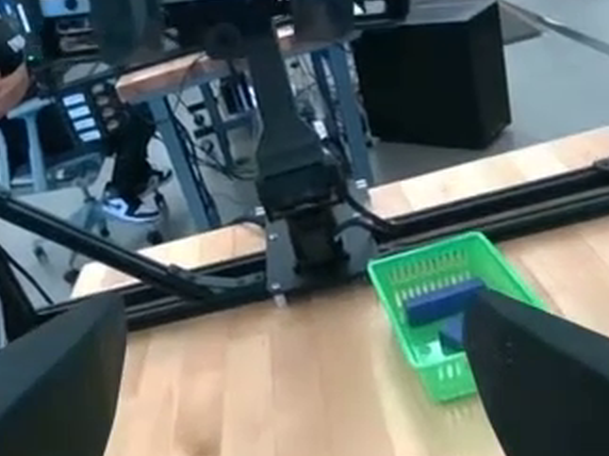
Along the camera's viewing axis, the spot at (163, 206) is 253.2 centimetres out.
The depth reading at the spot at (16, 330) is 67.7 centimetres.
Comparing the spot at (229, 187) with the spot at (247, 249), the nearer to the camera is the spot at (247, 249).
